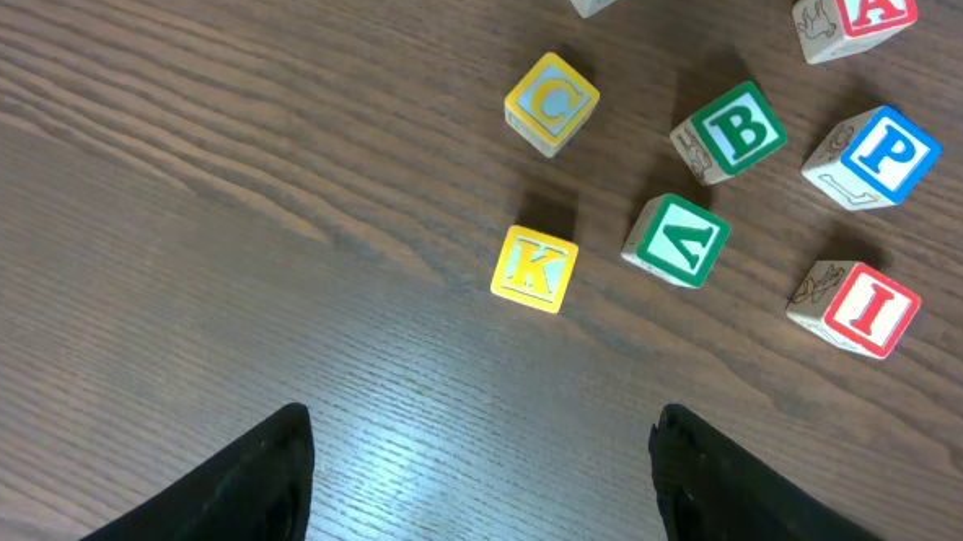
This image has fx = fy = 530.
Question: the red-faced cube at (853, 305) less than 6 inches from the end effector fingertips
Answer: No.

Question: Where is the yellow cube at (551, 101) left-right relative to the gripper fingers, and how far?
Answer: 1.2 inches to the right.

Question: move needed by the fingertips to reach the green-faced cube at (729, 136), gripper frame
Answer: 4.1 inches to the right, 0.7 inches up, 5.6 inches forward.

Question: How deep is the yellow cube at (551, 101) relative to the fingertips, in the gripper's pointing direction?
Answer: About 6.1 inches.

Question: In the gripper's frame of reference, is the yellow cube at (551, 101) up or down from the jaws' axis, and how much?
Answer: 1.2 inches up.

